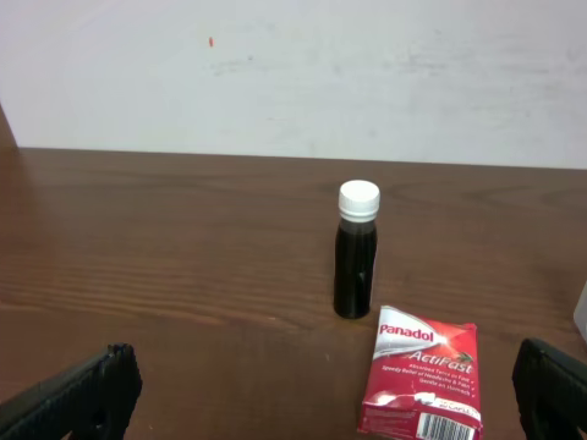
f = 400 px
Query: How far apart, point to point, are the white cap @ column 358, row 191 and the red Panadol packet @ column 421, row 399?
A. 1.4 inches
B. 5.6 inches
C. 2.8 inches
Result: B. 5.6 inches
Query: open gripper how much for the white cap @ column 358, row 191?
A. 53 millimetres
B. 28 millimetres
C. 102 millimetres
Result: B. 28 millimetres
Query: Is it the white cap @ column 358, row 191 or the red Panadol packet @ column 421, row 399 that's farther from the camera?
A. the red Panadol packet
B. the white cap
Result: B. the white cap
